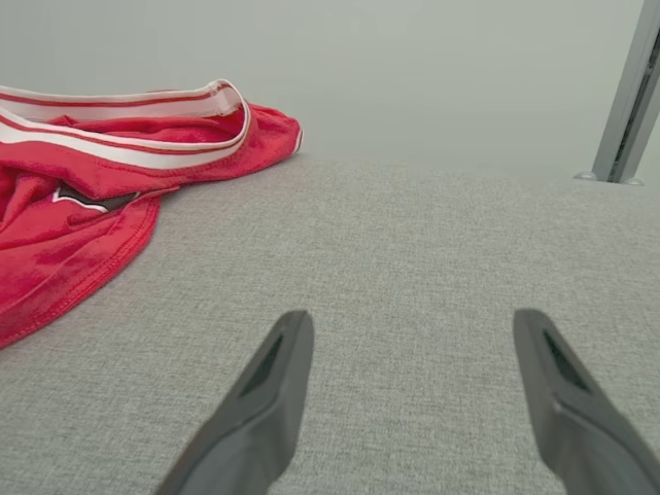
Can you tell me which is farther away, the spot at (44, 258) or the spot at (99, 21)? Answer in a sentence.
As for the spot at (44, 258) and the spot at (99, 21), the farther away is the spot at (99, 21).

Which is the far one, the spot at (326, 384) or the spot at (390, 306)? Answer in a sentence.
Out of the spot at (326, 384) and the spot at (390, 306), the one further from the camera is the spot at (390, 306).

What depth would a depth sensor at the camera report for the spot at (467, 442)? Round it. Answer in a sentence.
The camera sees the spot at (467, 442) at a depth of 7 in.

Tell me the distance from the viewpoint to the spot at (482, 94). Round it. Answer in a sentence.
Judging by eye, the spot at (482, 94) is 28 in from the camera.

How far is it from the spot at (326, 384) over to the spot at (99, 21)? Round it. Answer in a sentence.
The spot at (326, 384) and the spot at (99, 21) sit about 30 in from each other.

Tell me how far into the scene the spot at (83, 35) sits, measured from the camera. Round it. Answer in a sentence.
Measured from the camera, the spot at (83, 35) is 32 in away.

